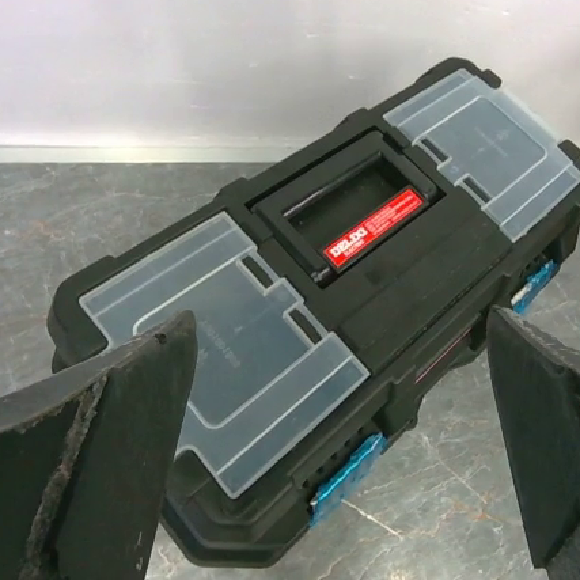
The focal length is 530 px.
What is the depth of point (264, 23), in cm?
50.1
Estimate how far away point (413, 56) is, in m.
0.568
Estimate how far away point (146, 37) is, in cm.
49.1
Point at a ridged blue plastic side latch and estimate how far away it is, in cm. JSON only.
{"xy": [347, 478], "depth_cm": 34.9}
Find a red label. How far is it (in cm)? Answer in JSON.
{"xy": [395, 212], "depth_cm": 37.7}
